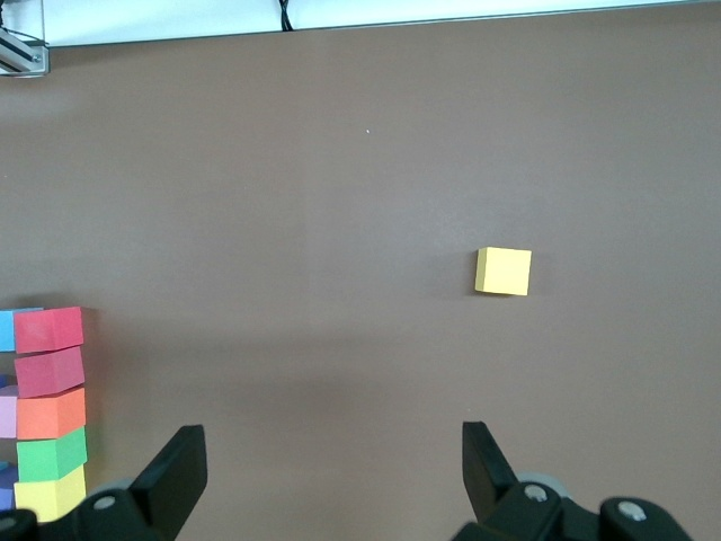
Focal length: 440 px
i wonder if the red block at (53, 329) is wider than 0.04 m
Yes
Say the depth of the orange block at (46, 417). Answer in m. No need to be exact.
0.63 m
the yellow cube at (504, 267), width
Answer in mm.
70 mm
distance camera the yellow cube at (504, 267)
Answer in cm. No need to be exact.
60 cm
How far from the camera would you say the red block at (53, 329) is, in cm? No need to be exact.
63 cm
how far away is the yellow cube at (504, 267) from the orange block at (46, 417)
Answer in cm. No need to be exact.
70 cm
